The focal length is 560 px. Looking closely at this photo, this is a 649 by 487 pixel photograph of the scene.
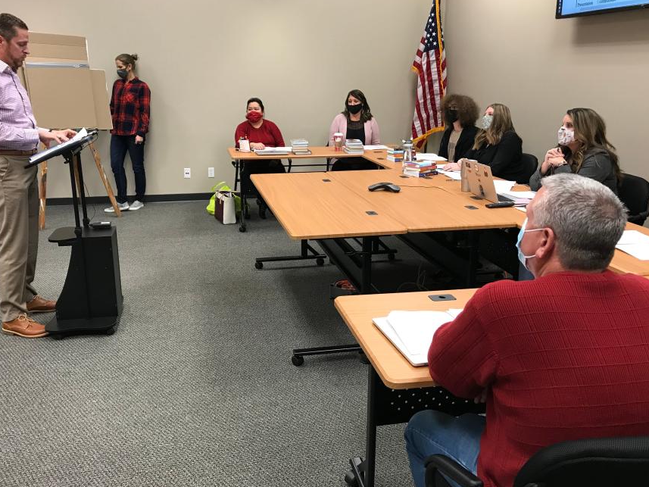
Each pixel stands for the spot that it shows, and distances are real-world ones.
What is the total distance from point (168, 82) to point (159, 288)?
10.4ft

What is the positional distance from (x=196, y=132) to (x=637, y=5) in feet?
14.6

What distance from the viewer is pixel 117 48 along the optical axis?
234 inches

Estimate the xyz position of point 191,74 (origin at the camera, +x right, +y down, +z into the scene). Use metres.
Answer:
(-1.48, -1.89, 6.22)

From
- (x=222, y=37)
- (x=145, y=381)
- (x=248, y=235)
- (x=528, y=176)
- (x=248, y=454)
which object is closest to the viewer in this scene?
(x=248, y=454)

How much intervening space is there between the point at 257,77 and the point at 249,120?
2.93ft

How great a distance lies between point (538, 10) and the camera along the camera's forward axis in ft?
16.3

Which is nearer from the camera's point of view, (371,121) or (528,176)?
(528,176)

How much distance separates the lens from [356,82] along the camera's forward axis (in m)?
6.72

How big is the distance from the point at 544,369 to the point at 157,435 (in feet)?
5.64

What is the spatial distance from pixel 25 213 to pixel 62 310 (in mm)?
575

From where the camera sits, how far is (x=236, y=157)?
5157 millimetres

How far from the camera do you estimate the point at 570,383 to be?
109cm

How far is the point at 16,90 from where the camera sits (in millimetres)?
2927

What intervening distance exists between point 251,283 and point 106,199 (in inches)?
127

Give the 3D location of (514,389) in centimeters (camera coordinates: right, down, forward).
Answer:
(38, 29, 113)

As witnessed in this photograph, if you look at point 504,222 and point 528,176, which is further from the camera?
point 528,176

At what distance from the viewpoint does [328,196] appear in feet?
11.1

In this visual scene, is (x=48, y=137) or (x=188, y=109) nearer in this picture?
(x=48, y=137)

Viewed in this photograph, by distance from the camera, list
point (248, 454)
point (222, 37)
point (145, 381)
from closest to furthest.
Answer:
point (248, 454), point (145, 381), point (222, 37)

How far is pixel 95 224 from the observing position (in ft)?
10.5

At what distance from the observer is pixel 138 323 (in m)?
3.31

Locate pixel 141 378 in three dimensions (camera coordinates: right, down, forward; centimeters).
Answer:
(-90, 66, 273)
